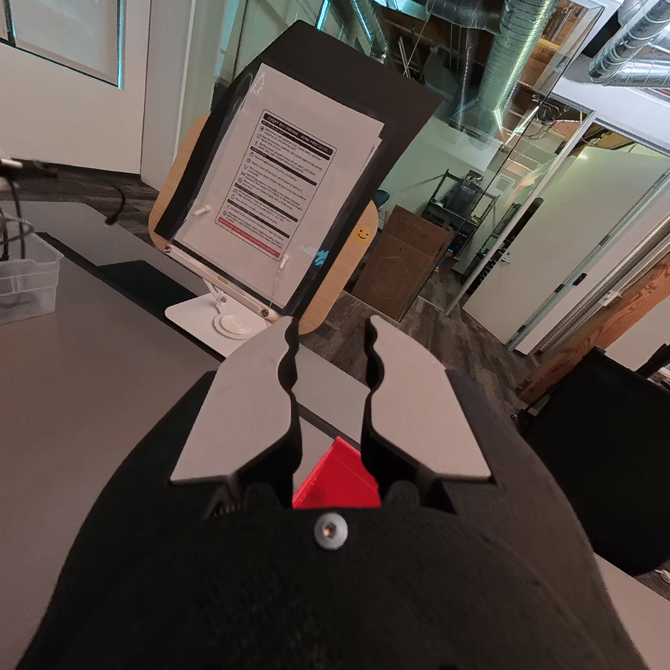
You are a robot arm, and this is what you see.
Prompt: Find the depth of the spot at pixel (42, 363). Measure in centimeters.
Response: about 36.6 cm

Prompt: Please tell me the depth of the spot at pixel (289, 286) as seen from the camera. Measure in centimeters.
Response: about 42.7 cm

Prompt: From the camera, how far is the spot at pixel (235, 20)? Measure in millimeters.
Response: about 3120 mm

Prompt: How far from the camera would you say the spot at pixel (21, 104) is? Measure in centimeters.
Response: about 203.5 cm

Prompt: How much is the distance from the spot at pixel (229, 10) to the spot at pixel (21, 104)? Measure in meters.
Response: about 2.327 m

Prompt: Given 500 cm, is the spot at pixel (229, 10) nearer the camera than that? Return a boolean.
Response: true

